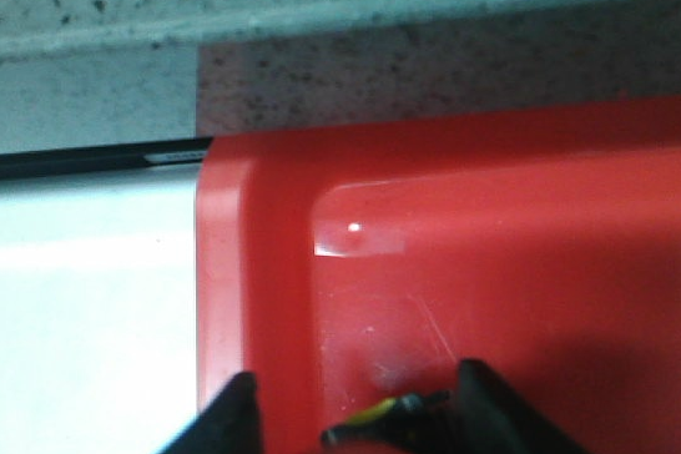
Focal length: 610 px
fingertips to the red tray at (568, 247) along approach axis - 2.5 inches
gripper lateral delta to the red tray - Right: 2.2 inches
